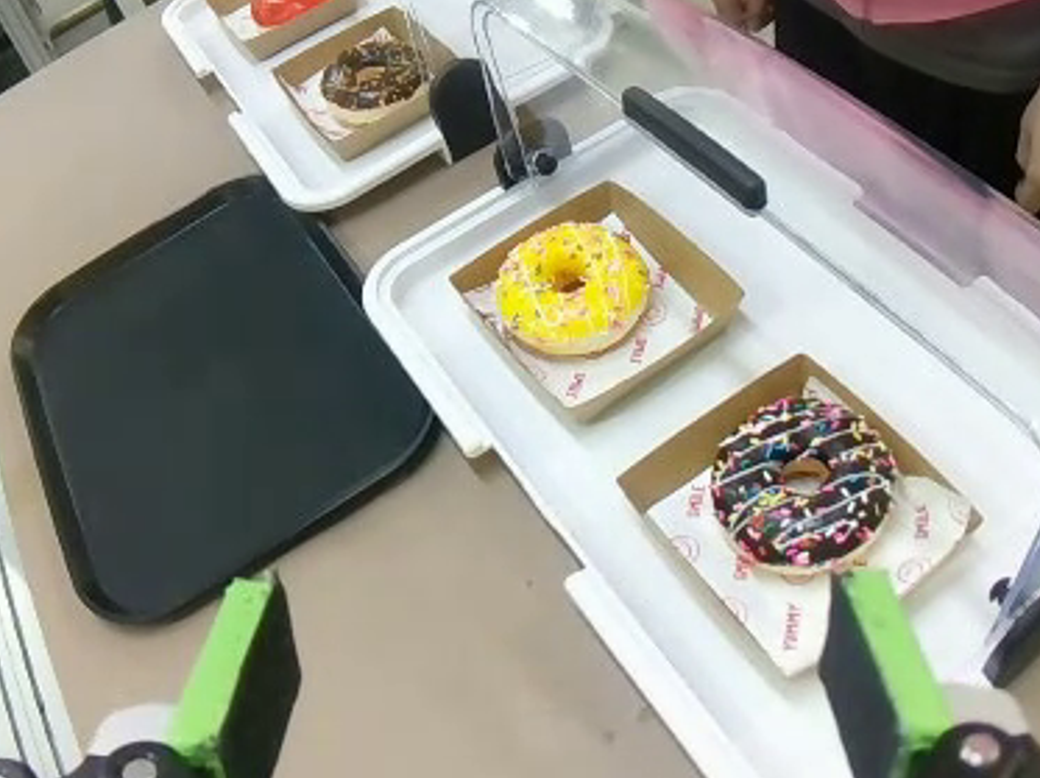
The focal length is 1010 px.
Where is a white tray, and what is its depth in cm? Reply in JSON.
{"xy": [756, 726], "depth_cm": 43.2}
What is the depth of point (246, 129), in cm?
82.0
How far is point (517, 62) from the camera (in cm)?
65.3
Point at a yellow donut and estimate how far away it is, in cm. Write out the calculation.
Pixel: (570, 291)
Edges: (497, 290), (648, 290)
Span in the image = 648 - 497 = 151 px
Real span: about 9.2 cm
Depth = focal length * real span / span in the image = 1010 * 9.2 / 151 = 61.5 cm
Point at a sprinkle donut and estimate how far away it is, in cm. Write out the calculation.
Pixel: (807, 472)
Edges: (712, 486), (893, 486)
Span in the image = 893 - 712 = 181 px
Real span: about 9.1 cm
Depth = focal length * real span / span in the image = 1010 * 9.1 / 181 = 50.8 cm
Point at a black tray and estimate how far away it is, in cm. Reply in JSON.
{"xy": [218, 402], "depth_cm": 65.8}
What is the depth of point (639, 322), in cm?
60.6
